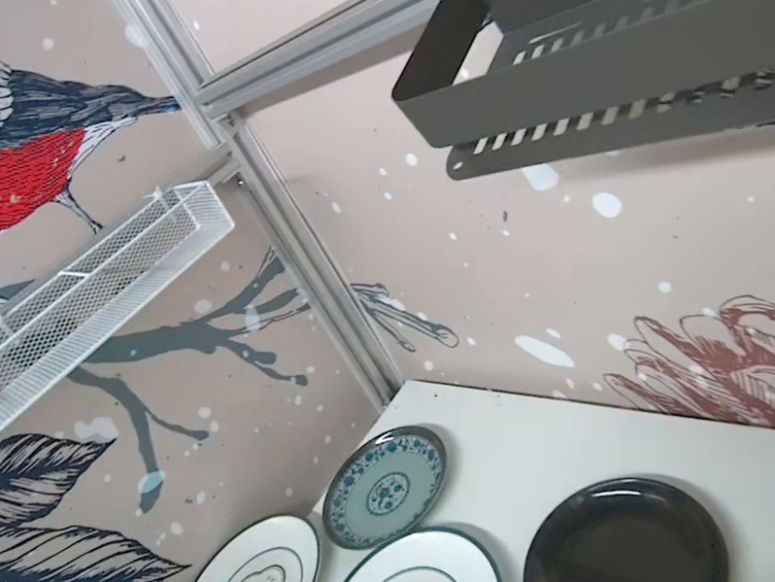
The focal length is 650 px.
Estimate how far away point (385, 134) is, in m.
0.643
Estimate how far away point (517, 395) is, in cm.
72.9
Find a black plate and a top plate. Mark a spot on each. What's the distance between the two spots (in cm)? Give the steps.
Black plate: at (626, 557), depth ≈ 50.8 cm
Top plate: at (387, 484), depth ≈ 71.8 cm
Difference in the image plane ≈ 18.4 cm
Depth difference = 71.8 - 50.8 = 21.0 cm
Total distance = √(difference in the image plane² + depth difference²) = √(18.4² + 21.0²) = 27.9 cm
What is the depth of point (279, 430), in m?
0.815
